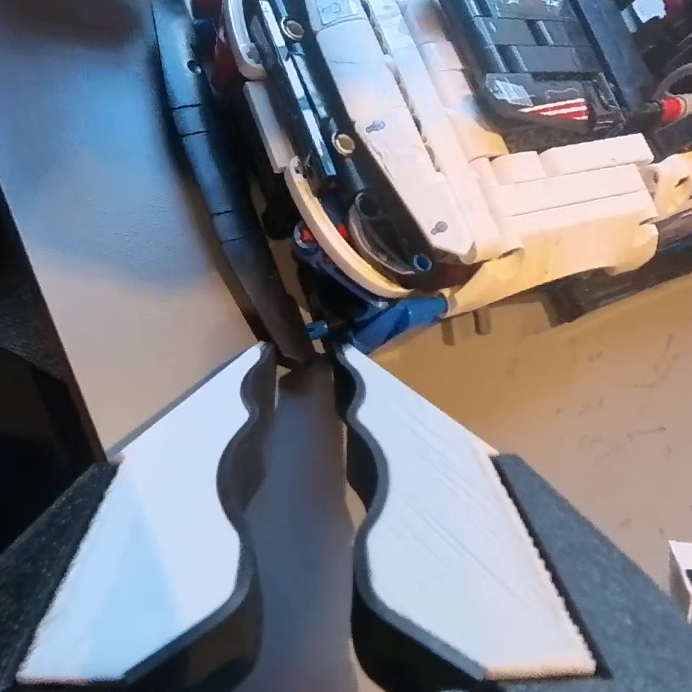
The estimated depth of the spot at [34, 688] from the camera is 5.6 centimeters.
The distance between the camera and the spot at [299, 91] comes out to 14.0 centimeters.
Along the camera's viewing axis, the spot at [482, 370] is 18.5 centimeters out.
